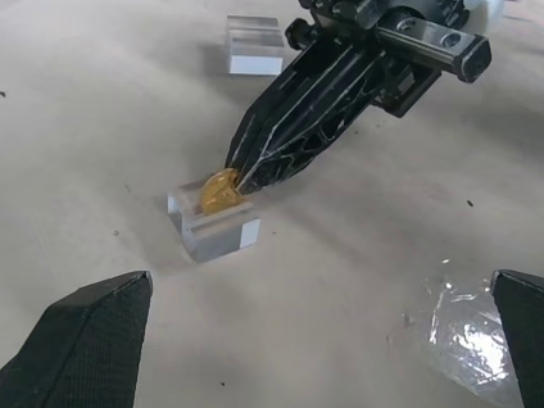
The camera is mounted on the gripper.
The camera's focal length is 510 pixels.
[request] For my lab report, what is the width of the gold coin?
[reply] roughly 0.015 m
